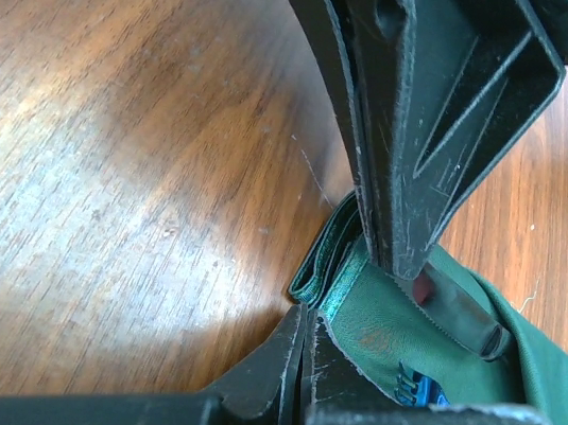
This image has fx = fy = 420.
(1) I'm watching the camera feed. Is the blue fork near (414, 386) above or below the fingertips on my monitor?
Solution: Below
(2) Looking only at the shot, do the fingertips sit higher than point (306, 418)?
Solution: Yep
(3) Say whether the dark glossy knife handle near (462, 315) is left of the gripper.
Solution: Nope
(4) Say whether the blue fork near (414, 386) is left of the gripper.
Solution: Nope
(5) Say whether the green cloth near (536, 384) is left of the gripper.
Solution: Nope
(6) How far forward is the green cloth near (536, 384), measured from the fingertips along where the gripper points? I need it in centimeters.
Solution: 0.9 centimeters
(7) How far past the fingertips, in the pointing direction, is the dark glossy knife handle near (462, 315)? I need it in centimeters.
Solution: 1.9 centimeters
